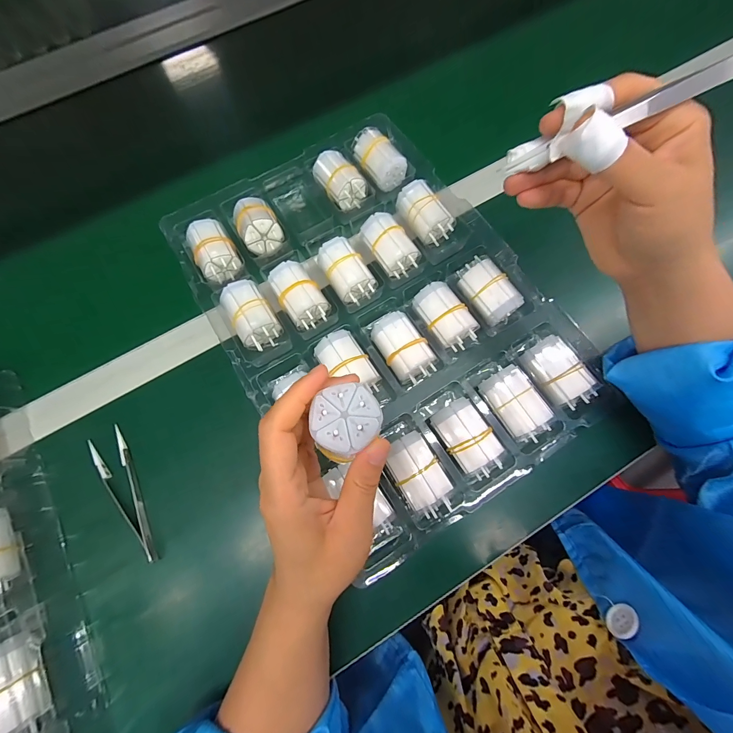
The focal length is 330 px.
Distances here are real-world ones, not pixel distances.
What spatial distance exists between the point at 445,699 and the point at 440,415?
19.2cm

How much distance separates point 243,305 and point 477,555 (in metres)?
0.40

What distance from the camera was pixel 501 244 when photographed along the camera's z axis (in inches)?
13.07

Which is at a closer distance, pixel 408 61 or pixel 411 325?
pixel 411 325

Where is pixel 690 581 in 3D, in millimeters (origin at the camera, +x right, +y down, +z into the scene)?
(213, 141, 217)

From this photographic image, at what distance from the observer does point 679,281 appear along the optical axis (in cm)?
20.3

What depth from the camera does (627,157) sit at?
170 millimetres

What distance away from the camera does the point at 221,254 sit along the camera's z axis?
1.070ft

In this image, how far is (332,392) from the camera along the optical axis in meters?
0.18

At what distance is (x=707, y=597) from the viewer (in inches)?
7.91

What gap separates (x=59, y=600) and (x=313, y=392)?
0.31 meters

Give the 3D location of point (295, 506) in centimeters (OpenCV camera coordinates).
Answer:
(-3.6, 7.2, 16.9)

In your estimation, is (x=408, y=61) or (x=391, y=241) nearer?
(x=391, y=241)

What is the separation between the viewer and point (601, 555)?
0.24 meters

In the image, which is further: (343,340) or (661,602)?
(343,340)

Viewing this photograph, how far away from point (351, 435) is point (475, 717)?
0.19 meters

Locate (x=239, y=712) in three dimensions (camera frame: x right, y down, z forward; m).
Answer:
(-0.078, 0.212, 0.203)

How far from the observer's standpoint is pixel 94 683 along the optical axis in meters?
0.26

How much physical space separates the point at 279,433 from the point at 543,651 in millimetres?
226

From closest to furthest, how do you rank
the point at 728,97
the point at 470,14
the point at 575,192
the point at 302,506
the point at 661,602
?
the point at 302,506 → the point at 661,602 → the point at 575,192 → the point at 728,97 → the point at 470,14

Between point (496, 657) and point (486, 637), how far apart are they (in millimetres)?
18

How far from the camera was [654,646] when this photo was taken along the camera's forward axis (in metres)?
0.18

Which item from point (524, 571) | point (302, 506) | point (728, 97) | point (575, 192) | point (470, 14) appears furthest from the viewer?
point (470, 14)
